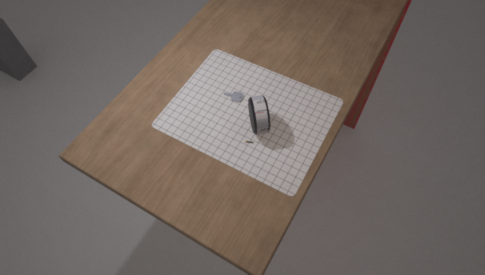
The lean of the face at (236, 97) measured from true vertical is 90°.
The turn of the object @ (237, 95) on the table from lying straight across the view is 21°.
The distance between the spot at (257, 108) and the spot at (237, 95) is 13.4 cm.
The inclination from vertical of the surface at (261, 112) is 62°.
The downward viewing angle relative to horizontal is 58°.
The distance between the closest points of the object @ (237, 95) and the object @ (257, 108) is 4.6 cm.
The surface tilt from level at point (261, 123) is 62°.
